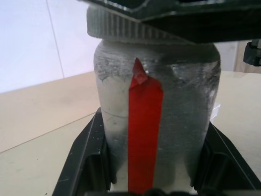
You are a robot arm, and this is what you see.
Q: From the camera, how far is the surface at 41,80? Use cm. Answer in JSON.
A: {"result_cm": 57.9}
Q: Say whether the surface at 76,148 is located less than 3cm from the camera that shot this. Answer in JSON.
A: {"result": false}
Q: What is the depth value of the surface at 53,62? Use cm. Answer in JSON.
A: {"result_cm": 59.6}
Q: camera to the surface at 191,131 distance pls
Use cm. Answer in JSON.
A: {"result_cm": 5.6}
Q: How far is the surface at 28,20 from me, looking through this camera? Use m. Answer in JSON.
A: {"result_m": 0.517}
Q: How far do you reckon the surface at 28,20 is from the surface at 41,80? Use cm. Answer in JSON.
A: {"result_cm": 19.9}
